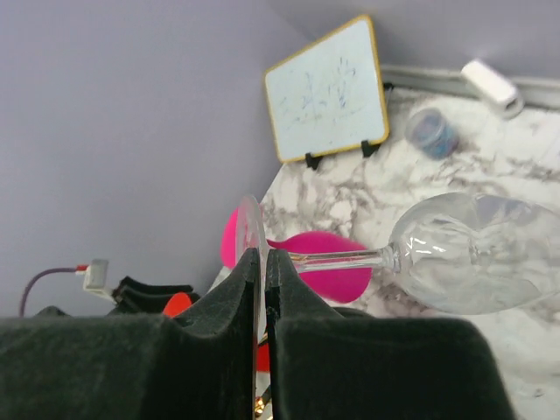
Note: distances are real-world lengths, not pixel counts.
Give me the direct distance from pixel [272, 114] to pixel [434, 174]. -> About 16 inches.
What is the distance between the camera and pixel [434, 174]? -> Approximately 20 inches.
Estimate depth: pixel [513, 249]. -> Estimated at 7 inches.
Is the separation between pixel [325, 388] and the camera under 1.8 inches? -> yes
Which is closest to the camera between pixel [542, 21] and pixel [272, 114]? -> Going with pixel [542, 21].
